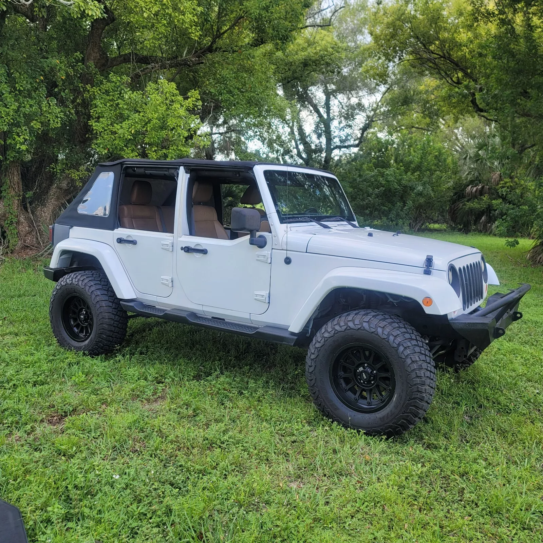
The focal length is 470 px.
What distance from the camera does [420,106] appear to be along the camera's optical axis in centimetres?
2191

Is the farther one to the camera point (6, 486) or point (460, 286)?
point (460, 286)

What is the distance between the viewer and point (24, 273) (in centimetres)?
895

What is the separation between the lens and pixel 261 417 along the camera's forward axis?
358cm

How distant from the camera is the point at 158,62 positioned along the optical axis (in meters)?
11.5

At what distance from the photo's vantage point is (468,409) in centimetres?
379

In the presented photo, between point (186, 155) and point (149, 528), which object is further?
point (186, 155)

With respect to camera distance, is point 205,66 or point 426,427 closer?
point 426,427

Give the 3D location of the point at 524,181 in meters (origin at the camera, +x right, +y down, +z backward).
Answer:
(6.31, -2.24, -11.72)

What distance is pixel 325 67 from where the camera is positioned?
1914 centimetres

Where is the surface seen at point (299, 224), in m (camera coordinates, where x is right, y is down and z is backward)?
(0.23, -0.39, -3.97)

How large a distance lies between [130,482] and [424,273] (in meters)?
2.27

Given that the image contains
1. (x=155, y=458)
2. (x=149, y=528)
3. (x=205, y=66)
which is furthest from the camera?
(x=205, y=66)

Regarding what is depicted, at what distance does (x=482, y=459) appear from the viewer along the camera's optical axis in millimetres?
3100

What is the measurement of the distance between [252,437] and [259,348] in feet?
6.22

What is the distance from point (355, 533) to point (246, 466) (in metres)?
0.81

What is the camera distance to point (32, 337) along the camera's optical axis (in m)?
5.19

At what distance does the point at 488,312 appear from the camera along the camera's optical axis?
11.1ft

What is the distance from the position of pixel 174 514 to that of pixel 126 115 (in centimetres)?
881

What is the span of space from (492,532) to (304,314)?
173cm

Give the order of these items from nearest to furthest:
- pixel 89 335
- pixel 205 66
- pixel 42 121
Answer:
pixel 89 335 < pixel 42 121 < pixel 205 66

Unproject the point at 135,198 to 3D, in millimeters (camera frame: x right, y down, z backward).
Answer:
(-1418, -765, -4891)

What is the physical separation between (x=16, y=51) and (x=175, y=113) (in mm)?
3112
